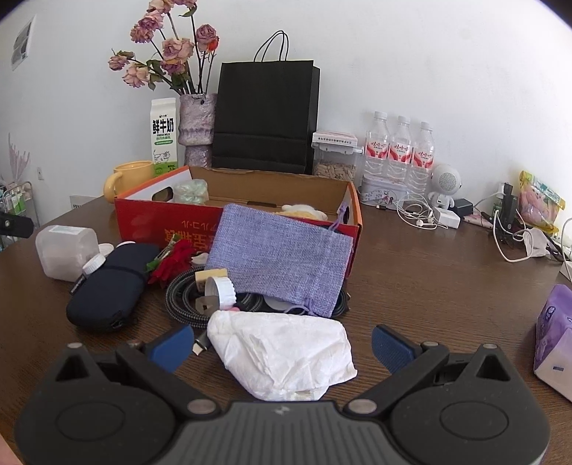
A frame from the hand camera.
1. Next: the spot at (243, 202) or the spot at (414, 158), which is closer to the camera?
spot at (243, 202)
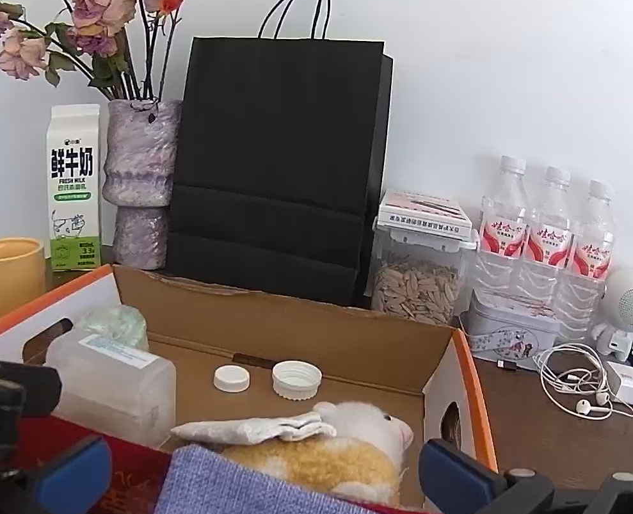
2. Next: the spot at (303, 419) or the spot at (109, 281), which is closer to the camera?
spot at (303, 419)
